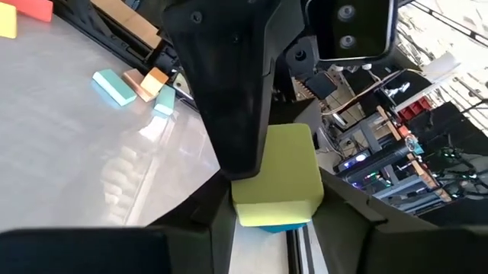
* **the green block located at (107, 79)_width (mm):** 32
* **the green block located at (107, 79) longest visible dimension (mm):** 66
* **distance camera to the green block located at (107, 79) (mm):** 385
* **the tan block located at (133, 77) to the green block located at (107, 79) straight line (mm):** 49
